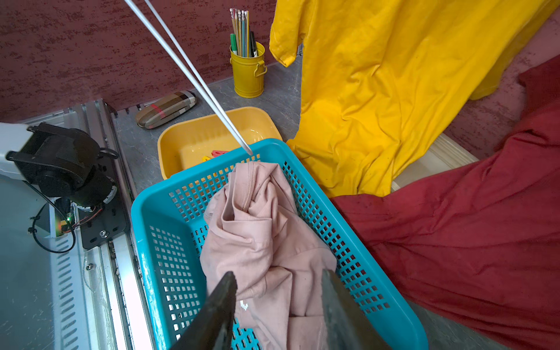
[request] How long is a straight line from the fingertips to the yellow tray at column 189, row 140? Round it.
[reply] Something like 44 cm.
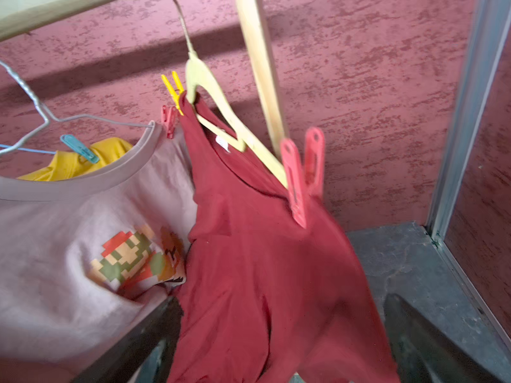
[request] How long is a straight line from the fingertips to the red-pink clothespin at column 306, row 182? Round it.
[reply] Something like 6 cm.
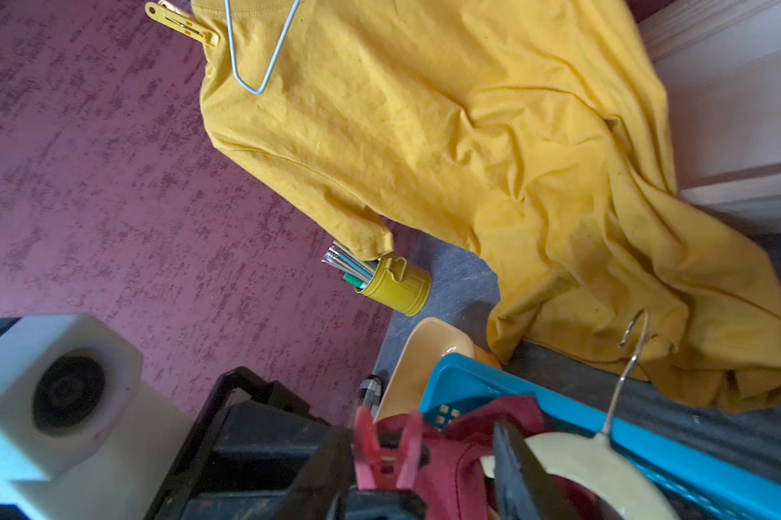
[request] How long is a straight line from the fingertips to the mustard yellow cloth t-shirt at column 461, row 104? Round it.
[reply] Something like 36 cm.
